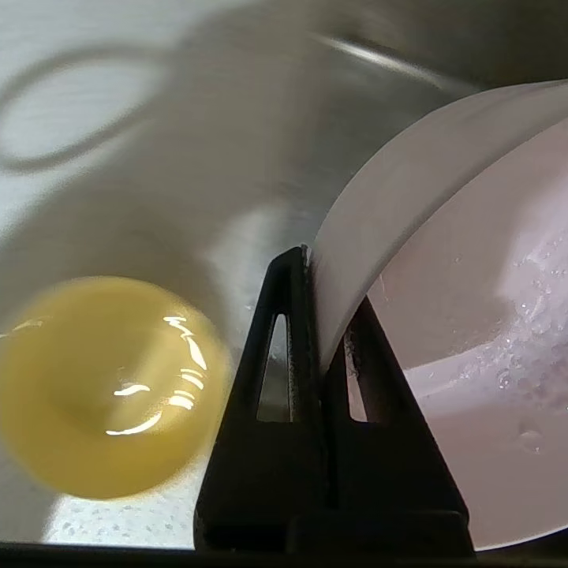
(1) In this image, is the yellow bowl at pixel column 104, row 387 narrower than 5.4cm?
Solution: no
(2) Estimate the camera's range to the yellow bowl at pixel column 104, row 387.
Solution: It's 30.6cm away.
